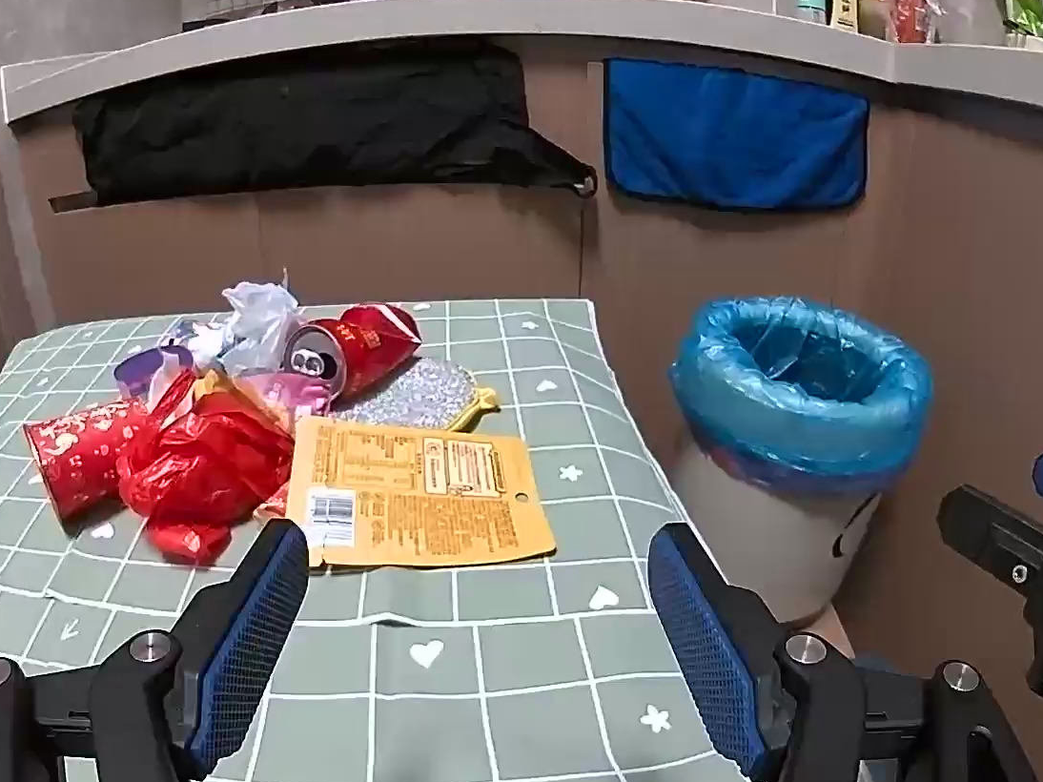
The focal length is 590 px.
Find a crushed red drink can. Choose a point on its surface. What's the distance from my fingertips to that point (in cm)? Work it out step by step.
Where the fingertips would meet: at (473, 524), depth ≈ 13.1 cm
Crushed red drink can: at (355, 349), depth ≈ 38.2 cm
Ahead = object depth - fingertip depth = 38.2 - 13.1 = 25.1 cm
Right of the fingertips ≈ -7.9 cm
Down from the fingertips ≈ -4.9 cm
Total distance = √(ahead² + right² + down²) = √(25.1² + (-7.9)² + (-4.9)²) = 26.8 cm
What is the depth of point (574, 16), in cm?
57.0
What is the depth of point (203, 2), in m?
1.104
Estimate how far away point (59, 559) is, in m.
0.275
